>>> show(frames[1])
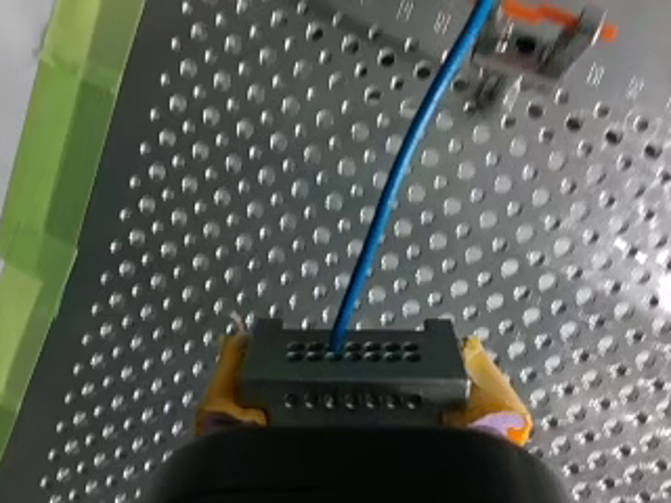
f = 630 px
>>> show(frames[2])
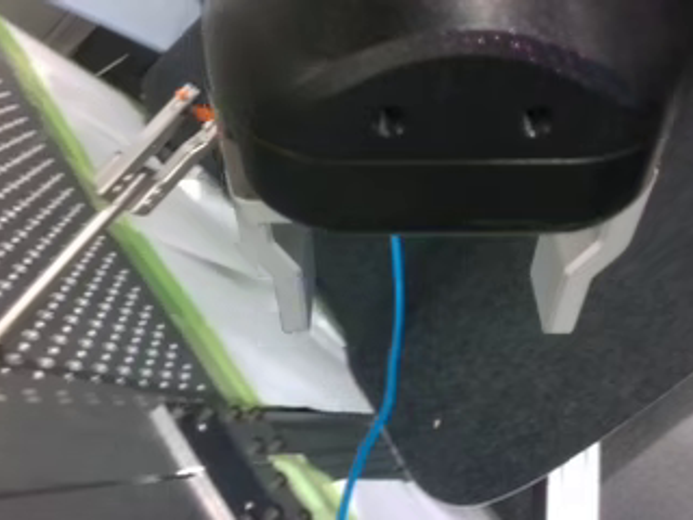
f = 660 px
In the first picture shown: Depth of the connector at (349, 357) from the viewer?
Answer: roughly 0.124 m
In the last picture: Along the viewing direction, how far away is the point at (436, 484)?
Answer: roughly 0.700 m
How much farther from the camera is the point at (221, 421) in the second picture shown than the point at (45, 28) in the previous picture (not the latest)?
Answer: 0.098 m
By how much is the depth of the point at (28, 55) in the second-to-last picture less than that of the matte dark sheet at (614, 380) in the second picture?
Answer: 0.341 m
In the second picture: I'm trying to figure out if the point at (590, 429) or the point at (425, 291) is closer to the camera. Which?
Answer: the point at (590, 429)
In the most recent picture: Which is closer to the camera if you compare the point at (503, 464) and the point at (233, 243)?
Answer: the point at (503, 464)
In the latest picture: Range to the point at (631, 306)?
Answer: roughly 0.717 m
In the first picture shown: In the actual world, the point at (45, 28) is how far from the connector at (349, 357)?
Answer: roughly 0.323 m
